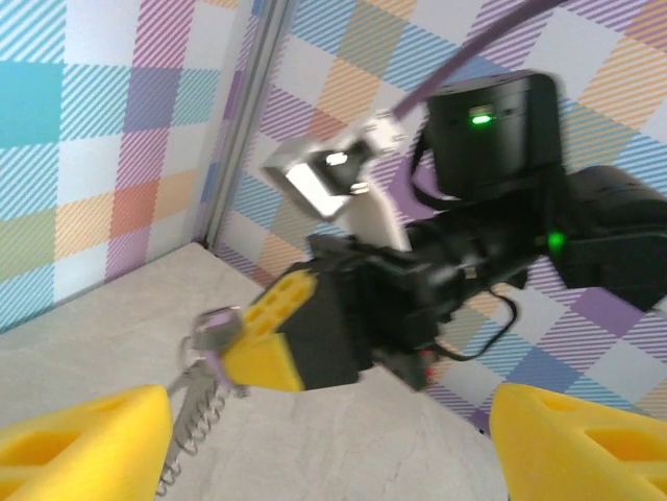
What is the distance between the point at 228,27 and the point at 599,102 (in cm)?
53.4

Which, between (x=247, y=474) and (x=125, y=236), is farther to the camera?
(x=125, y=236)

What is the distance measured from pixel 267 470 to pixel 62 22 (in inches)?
21.41

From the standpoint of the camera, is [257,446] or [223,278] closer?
[257,446]

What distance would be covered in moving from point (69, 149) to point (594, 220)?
530mm

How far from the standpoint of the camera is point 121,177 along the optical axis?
22.79 inches

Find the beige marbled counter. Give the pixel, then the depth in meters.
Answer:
(84, 325), 0.578 meters

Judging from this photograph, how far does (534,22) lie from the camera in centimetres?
54.0

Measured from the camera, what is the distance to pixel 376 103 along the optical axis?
66.3 centimetres

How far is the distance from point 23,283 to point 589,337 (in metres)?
0.83

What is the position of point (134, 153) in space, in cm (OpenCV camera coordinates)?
(-27.3, -13.9, 57.7)

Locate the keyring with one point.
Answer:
[199,401]

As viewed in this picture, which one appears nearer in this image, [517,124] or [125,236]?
[517,124]

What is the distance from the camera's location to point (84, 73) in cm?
44.6

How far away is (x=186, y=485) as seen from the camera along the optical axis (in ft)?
1.51

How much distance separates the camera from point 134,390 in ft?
0.28

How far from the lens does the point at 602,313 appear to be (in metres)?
0.63

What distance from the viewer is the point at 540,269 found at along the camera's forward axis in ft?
2.13

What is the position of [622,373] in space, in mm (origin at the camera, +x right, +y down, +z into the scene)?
(476, 195, 653)
